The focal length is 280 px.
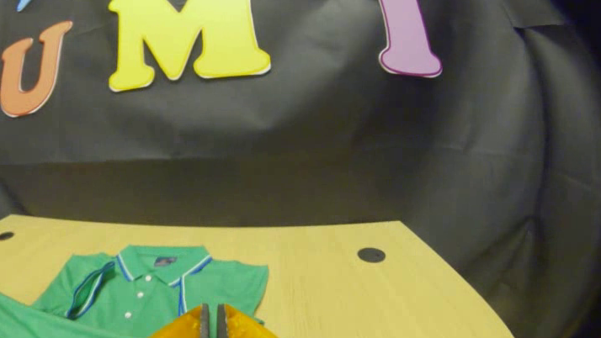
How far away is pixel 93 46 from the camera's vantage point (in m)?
0.43

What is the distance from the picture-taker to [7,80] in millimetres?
372

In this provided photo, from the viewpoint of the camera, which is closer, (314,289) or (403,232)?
(314,289)

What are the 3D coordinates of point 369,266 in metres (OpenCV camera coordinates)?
(0.134, 0.188, 0.442)

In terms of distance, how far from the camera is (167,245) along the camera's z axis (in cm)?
46.6

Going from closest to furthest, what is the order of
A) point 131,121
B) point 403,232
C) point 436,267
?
point 436,267
point 131,121
point 403,232

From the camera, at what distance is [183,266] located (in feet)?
1.27

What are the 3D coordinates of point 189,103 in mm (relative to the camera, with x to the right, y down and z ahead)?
(-206, -148, 478)

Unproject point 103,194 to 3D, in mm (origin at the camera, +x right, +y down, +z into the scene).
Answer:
(-438, 61, 489)

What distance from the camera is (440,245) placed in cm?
59.3

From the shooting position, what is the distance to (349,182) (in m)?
0.57

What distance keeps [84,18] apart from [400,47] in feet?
2.39

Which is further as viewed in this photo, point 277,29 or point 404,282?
point 277,29

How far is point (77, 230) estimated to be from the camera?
45.5cm

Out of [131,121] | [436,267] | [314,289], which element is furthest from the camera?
[131,121]

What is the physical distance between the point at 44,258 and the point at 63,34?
629mm

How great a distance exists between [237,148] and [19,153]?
59.4 cm

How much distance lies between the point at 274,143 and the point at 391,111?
9.90 inches

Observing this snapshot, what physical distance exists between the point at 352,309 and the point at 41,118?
79.3cm

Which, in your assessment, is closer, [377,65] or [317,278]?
[317,278]

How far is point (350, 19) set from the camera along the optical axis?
0.47 m

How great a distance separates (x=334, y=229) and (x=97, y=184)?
553 millimetres

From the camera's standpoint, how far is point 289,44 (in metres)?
0.48
